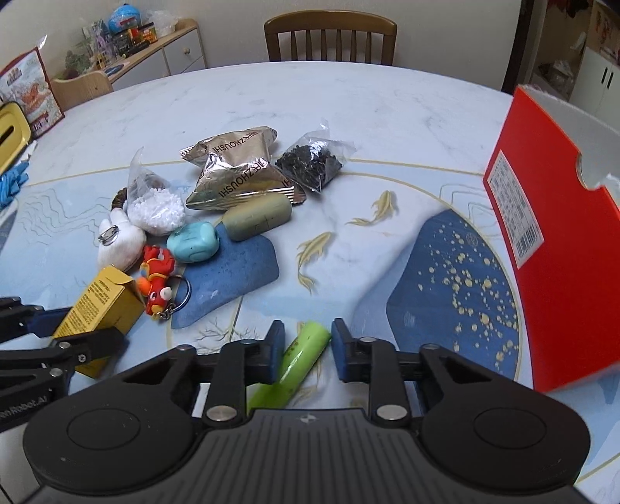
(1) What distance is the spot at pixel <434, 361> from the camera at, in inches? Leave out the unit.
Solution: 3.1
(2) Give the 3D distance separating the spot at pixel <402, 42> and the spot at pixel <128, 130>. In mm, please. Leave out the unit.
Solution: 920
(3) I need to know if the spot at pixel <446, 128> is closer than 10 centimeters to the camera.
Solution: Nope
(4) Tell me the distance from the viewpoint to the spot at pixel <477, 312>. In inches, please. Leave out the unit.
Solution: 6.6
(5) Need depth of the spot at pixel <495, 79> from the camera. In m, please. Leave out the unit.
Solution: 0.768
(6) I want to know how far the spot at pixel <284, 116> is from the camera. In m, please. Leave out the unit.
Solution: 0.299
